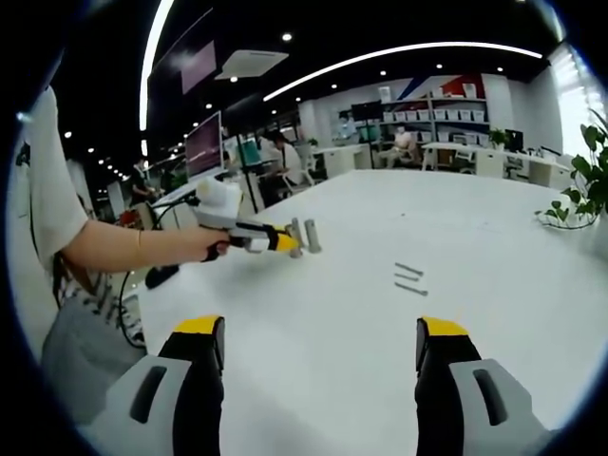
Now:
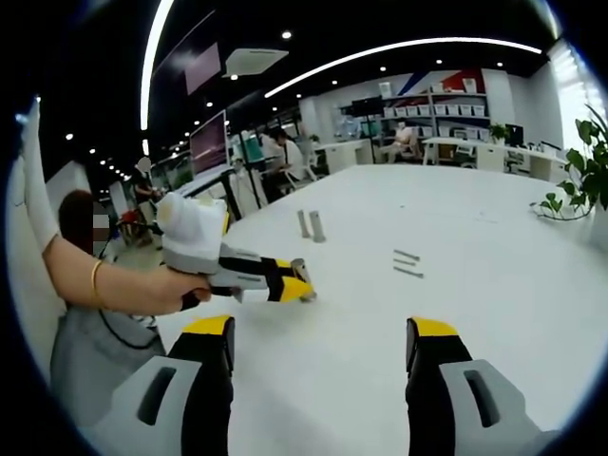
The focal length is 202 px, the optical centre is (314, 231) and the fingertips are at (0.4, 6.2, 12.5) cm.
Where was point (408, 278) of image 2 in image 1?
[410, 295]
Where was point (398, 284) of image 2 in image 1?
[400, 301]
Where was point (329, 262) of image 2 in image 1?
[326, 273]
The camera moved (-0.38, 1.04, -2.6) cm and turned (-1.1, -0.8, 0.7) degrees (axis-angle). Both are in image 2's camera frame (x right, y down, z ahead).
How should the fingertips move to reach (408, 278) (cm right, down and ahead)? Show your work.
Match in image 1: (410, 295)
Lens distortion: too large to triangulate
Estimated depth ≈ 26.9 cm
Right of the camera ≈ 13.8 cm
Down from the camera ≈ 6.8 cm
From the fingertips = (right, down, depth) - fingertips = (13.8, 6.8, 26.9) - (0.4, 6.2, 12.5) = (13.4, 0.6, 14.4) cm
Between the fingers? no
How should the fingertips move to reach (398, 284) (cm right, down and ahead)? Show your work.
Match in image 1: (400, 301)
Lens distortion: too large to triangulate
Estimated depth ≈ 26.4 cm
Right of the camera ≈ 12.0 cm
Down from the camera ≈ 7.5 cm
From the fingertips = (right, down, depth) - fingertips = (12.0, 7.5, 26.4) - (0.4, 6.2, 12.5) = (11.6, 1.3, 13.9) cm
Between the fingers? no
